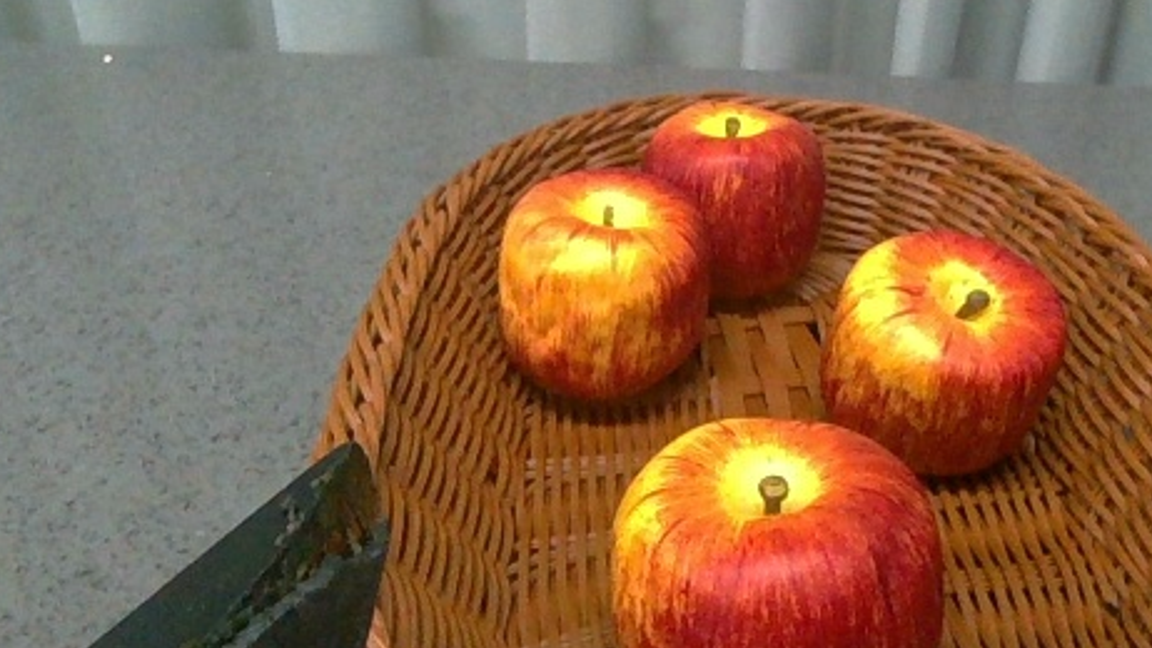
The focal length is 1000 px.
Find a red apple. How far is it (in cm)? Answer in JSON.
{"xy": [749, 160], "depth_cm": 34.4}
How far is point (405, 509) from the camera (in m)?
0.237
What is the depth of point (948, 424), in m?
0.276
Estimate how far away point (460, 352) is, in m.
0.306
